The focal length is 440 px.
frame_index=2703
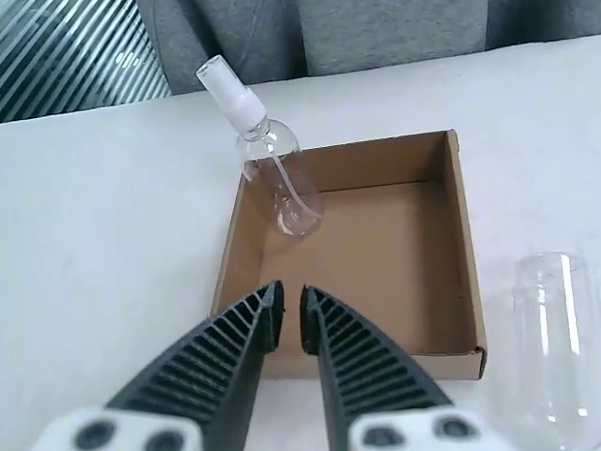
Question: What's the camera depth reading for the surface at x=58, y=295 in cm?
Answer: 40 cm

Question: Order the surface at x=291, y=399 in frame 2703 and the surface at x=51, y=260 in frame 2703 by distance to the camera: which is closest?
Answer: The surface at x=291, y=399 in frame 2703

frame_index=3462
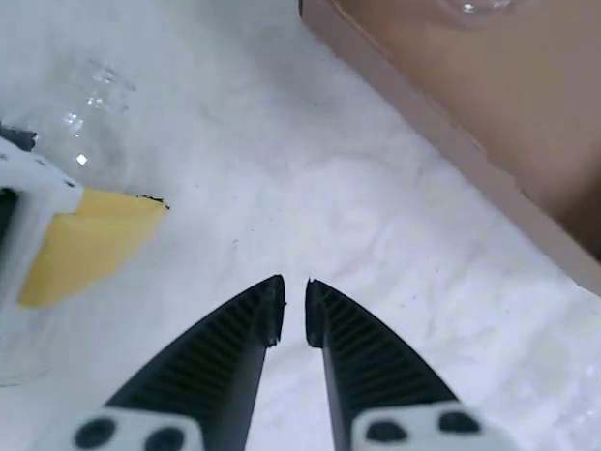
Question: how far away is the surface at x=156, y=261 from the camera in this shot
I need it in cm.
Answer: 17 cm

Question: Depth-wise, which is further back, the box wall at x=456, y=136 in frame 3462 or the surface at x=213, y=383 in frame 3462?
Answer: The box wall at x=456, y=136 in frame 3462

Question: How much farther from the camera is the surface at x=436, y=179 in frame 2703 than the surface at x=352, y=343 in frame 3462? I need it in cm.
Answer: 25 cm

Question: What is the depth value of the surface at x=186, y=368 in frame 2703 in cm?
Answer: 9 cm

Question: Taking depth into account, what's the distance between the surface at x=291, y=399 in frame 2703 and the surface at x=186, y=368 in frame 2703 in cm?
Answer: 20 cm

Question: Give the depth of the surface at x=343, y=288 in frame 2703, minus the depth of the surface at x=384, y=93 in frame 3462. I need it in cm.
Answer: 16 cm

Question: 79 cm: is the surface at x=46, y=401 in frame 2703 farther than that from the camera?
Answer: No

